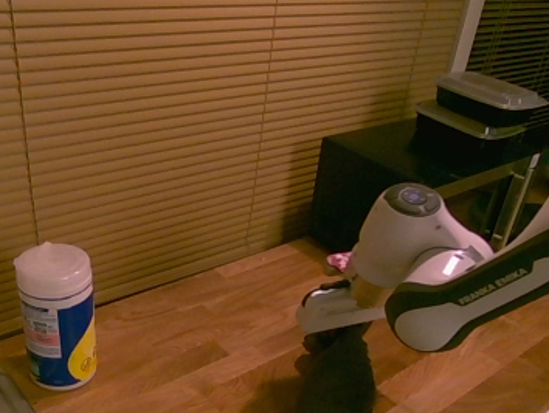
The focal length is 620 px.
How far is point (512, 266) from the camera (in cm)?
63.2
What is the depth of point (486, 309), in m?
0.675
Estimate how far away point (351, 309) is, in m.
0.912
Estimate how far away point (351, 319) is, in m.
0.929
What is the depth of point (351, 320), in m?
0.932
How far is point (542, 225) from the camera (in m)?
0.617
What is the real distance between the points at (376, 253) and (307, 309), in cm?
14.1
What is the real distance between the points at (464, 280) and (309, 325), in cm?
27.6
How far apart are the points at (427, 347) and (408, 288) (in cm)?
7.3
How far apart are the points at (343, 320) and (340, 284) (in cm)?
7.5
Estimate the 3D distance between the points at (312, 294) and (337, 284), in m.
0.037
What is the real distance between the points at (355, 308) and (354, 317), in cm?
2.1
